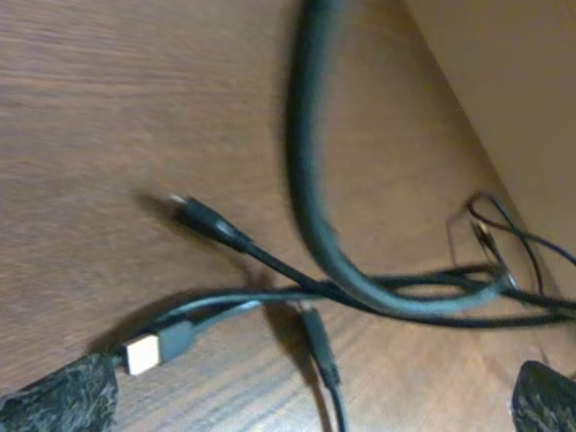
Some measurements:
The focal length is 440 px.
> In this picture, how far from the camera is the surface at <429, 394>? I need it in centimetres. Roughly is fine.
30 cm
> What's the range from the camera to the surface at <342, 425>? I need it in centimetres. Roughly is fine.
23 cm
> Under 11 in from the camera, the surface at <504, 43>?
No
